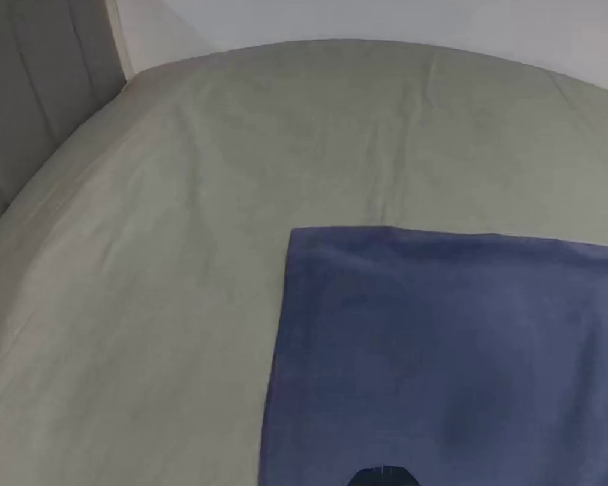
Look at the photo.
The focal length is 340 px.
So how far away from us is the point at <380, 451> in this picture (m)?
0.148 metres
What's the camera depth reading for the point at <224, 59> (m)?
0.701 metres
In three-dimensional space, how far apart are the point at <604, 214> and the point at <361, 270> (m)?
0.276 metres
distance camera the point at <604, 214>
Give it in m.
0.265 metres
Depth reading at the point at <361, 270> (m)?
0.236 metres
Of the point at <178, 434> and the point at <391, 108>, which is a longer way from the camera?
the point at <391, 108>
